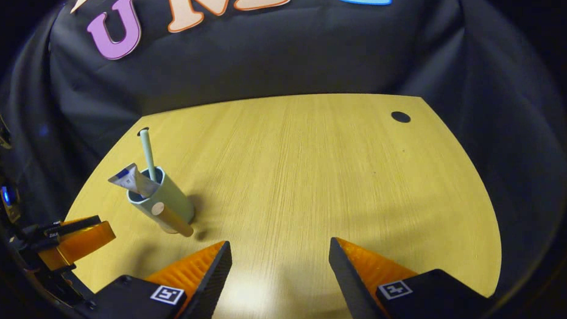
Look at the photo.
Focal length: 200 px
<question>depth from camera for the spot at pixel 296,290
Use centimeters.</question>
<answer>23.5 centimeters</answer>
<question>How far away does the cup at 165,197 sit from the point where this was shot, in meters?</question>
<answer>0.279 meters</answer>
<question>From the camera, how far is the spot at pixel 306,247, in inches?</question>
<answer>11.4 inches</answer>
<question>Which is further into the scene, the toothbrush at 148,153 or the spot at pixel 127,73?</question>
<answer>the spot at pixel 127,73</answer>
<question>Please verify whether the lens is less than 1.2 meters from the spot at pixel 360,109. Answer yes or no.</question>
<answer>yes</answer>
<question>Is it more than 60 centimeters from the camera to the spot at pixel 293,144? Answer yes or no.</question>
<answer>no</answer>
